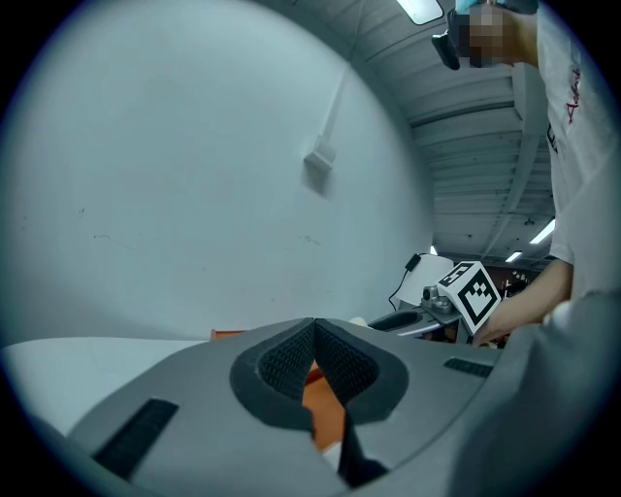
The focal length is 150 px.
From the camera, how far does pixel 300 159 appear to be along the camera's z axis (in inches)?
15.67

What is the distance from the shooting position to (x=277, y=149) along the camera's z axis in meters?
0.35

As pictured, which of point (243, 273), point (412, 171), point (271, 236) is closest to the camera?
point (243, 273)

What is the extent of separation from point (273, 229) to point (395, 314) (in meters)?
0.33

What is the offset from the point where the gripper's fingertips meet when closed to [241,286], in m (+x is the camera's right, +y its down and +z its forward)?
(-0.177, 0.043, 0.216)

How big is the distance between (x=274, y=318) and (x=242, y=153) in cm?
44.0

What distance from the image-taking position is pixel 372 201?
0.64m

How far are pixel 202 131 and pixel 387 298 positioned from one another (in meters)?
1.10

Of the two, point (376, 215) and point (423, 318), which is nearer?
point (423, 318)

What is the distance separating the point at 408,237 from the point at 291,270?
1.00 m

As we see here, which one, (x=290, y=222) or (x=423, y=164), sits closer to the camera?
(x=290, y=222)

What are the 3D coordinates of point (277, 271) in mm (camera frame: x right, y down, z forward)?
(-92, 66, 382)

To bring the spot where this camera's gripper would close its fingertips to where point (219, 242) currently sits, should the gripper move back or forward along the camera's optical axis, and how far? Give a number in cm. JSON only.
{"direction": "forward", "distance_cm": 18.3}

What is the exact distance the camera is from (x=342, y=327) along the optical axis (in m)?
0.09

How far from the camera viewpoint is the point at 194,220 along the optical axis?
0.26m

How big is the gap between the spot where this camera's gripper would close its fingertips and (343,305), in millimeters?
498

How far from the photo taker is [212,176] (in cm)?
26.9

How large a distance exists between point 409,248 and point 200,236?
4.132 ft

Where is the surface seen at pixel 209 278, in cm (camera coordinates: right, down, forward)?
(-22.6, 6.9, 28.1)

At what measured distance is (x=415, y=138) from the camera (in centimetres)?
112.5

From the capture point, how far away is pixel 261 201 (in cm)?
34.3

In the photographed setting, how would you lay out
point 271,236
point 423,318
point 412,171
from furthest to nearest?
point 412,171, point 271,236, point 423,318

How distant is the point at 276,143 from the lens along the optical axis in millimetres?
348

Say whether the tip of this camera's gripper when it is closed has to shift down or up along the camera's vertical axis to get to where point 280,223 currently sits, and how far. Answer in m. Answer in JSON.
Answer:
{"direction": "up", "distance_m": 0.114}

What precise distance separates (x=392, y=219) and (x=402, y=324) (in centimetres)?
73.2

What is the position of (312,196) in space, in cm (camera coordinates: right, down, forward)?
(0.4, -15.5, 43.6)

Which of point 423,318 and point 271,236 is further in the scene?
point 271,236
